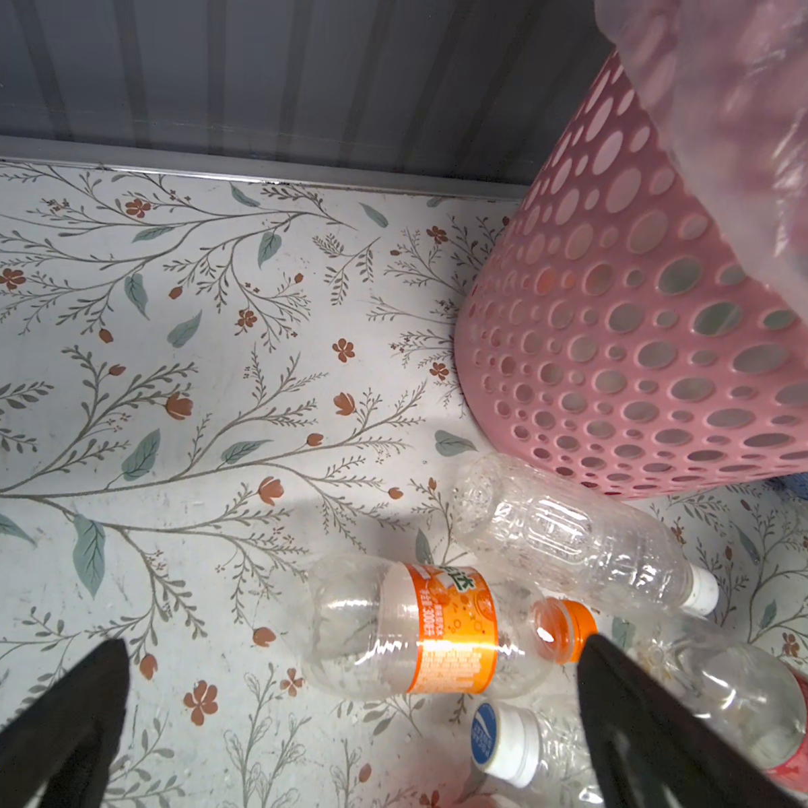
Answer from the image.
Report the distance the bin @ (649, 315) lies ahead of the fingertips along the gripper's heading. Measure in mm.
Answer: The bin @ (649, 315) is 119 mm ahead.
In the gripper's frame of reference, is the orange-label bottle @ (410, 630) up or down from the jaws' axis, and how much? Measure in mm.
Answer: Move the gripper 93 mm down.
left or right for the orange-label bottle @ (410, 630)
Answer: Hmm, right.
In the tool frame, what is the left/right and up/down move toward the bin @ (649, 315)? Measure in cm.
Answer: Shift 12.5 cm to the right and 3.5 cm up.
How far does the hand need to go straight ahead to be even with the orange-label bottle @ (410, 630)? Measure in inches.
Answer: Something like 3.2 in.
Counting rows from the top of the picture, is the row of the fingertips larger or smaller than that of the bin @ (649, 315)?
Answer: The row number is larger for the fingertips.
